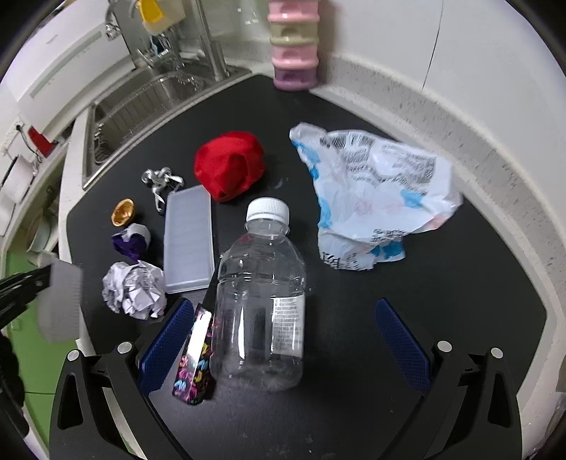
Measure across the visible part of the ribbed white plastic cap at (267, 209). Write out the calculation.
Actual size ~ 3.0 cm
Opposite edges: (248, 208), (288, 212)
Size in pixels = sqrt((288 - 248)**2 + (212 - 208)**2) = 40 px
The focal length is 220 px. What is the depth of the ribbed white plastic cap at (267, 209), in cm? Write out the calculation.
Depth = focal length * actual size / size in pixels = 220 * 3.0 / 40 = 16.5 cm
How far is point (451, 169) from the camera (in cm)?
13.8
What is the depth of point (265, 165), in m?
0.227
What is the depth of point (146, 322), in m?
0.167
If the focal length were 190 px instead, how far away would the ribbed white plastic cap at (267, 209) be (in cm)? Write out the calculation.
Depth = focal length * actual size / size in pixels = 190 * 3.0 / 40 = 14.2 cm
